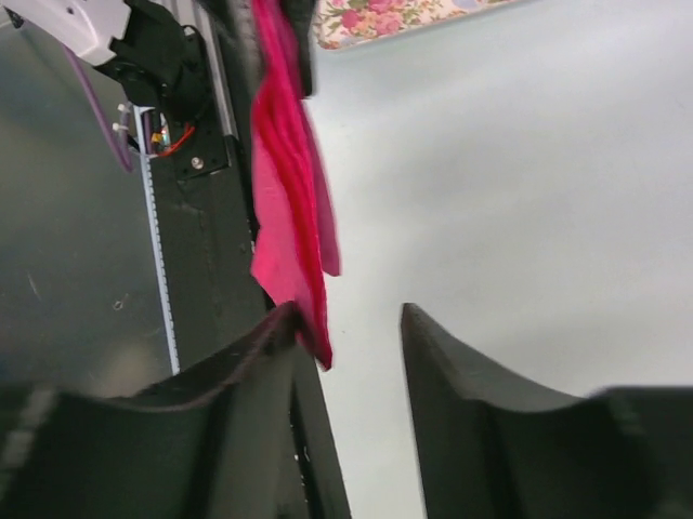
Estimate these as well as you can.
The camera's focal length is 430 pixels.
Prompt: Check whether the spot at pixel (423, 255) lies at a greater depth than the spot at pixel (66, 300). Answer yes or no.
Response: no

Prompt: Say which is more distant from the camera: the spot at pixel (80, 298) or the spot at pixel (367, 377).
Response: the spot at pixel (80, 298)

Prompt: In this image, which is closer: the spot at pixel (80, 45) or the spot at pixel (456, 120)?
Response: the spot at pixel (80, 45)

Prompt: Work out how far the spot at pixel (436, 470) is from the camera's viewpoint.
Response: approx. 0.094 metres

